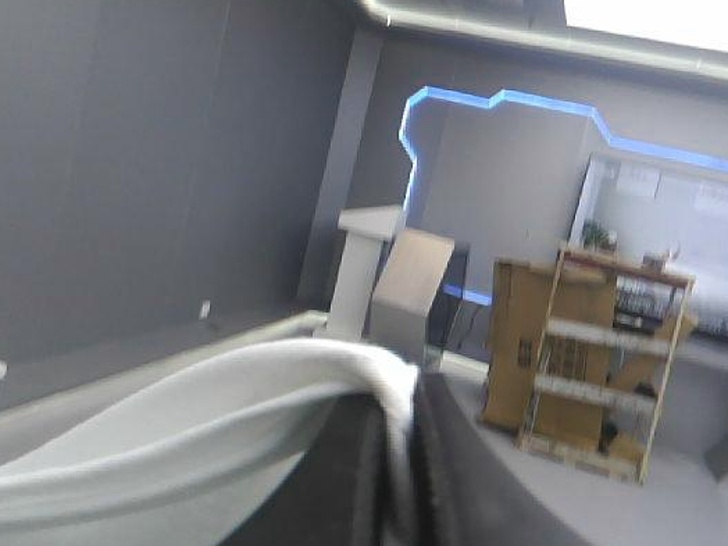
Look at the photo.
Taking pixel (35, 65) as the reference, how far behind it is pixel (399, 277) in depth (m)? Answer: It's 2.30 m farther away.
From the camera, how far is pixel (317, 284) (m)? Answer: It's roughly 6.48 m from the lens.
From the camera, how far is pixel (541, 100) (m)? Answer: Maybe 6.08 m.
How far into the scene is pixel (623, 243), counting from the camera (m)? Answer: Looks like 5.72 m.
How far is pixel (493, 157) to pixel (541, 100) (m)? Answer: Somewhere around 0.66 m.
